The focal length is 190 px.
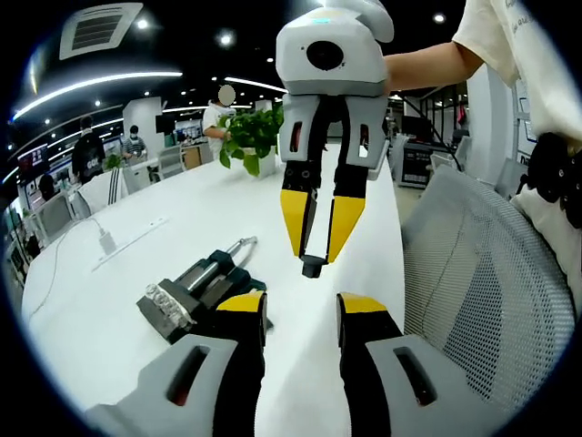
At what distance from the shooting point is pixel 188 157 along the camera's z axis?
3689 mm

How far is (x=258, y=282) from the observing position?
0.25m

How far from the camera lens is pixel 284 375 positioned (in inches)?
5.39

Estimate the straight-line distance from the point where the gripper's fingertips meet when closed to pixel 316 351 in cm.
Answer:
9.9

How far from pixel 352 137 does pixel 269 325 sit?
0.685 ft

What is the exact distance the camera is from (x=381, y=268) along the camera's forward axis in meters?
0.27

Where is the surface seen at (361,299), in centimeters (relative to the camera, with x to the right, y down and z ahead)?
(3.5, 4.8, 9.4)

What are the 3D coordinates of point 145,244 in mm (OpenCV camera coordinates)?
(-362, 75, 351)

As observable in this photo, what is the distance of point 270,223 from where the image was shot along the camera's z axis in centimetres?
42.8

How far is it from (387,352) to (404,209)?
2.40 m

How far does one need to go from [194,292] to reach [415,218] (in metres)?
0.40

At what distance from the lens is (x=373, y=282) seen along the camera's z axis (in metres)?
0.25

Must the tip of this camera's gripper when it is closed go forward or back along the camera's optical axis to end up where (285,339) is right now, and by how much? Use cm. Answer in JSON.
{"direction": "forward", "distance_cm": 6.3}

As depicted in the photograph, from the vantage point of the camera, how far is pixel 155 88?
3.08 meters

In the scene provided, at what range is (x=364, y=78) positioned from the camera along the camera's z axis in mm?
103

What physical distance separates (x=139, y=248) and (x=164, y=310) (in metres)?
0.29

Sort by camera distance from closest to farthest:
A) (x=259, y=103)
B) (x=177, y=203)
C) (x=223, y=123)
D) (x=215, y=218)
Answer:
(x=215, y=218) → (x=177, y=203) → (x=223, y=123) → (x=259, y=103)

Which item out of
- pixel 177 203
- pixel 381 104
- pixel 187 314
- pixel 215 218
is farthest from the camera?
pixel 177 203

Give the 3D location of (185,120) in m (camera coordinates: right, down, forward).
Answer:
(-3.235, -2.648, 4.400)

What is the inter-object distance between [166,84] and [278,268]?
5.41 m

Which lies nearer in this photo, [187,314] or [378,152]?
[378,152]

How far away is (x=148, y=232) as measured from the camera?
40.5 centimetres

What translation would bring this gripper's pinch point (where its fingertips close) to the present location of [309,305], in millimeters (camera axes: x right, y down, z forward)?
(12, 58, 107)

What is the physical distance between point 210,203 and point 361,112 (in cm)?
54.4

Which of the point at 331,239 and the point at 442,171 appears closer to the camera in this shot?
the point at 331,239

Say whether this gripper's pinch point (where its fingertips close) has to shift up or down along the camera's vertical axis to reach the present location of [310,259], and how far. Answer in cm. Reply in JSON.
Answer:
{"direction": "up", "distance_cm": 2.6}

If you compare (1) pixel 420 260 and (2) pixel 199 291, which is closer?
(2) pixel 199 291
